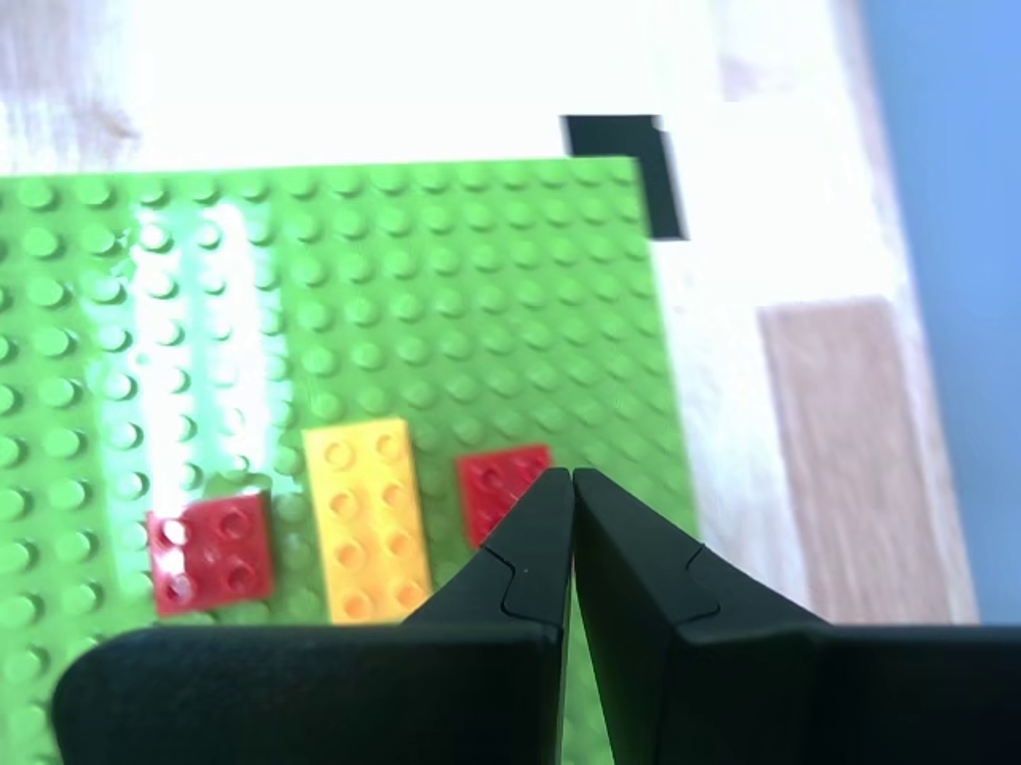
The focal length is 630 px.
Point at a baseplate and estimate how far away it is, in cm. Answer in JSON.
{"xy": [197, 317], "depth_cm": 21.2}
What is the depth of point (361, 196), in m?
0.232
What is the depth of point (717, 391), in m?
0.265
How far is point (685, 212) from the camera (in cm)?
27.0
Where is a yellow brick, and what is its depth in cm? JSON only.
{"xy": [359, 462], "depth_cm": 20.4}
